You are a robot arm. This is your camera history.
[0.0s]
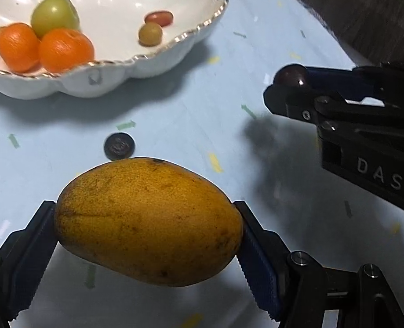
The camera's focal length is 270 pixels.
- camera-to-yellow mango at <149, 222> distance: 8.7 cm
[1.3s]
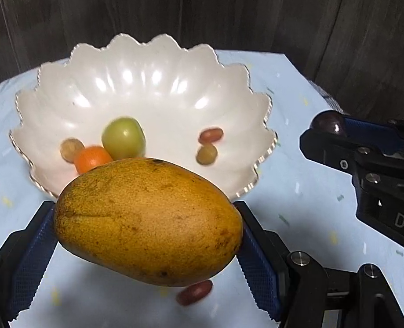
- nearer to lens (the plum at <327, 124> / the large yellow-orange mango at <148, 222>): the large yellow-orange mango
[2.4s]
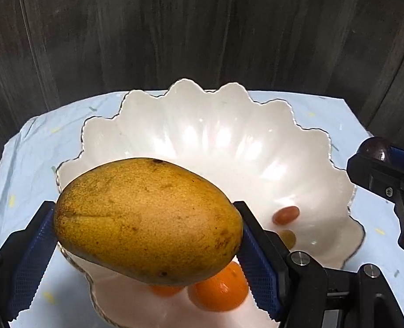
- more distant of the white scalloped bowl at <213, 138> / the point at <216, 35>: the point at <216, 35>
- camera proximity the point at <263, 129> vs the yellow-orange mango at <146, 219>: the yellow-orange mango at <146, 219>
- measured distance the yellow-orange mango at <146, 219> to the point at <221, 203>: 2.8 cm
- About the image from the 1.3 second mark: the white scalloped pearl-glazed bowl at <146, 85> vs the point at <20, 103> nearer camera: the point at <20, 103>
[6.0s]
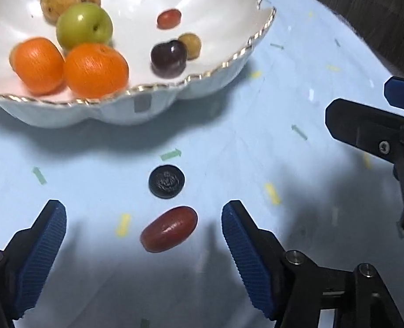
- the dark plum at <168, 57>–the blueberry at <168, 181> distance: 9.5 cm
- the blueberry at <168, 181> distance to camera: 15.9 cm
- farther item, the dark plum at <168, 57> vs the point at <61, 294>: the dark plum at <168, 57>
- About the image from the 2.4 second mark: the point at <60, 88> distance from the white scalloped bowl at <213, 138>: 25.3 cm
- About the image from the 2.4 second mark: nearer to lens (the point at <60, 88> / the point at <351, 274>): the point at <351, 274>
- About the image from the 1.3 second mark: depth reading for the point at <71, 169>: 26.3 cm
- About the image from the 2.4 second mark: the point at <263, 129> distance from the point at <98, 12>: 28.5 cm
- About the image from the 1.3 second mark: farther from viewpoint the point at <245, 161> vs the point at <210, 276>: the point at <245, 161>
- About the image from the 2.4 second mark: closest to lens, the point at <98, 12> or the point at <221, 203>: the point at <221, 203>
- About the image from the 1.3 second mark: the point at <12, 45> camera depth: 35.1 cm
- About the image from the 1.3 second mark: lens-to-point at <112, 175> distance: 9.6 cm
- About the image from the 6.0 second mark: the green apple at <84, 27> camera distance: 17.3 cm
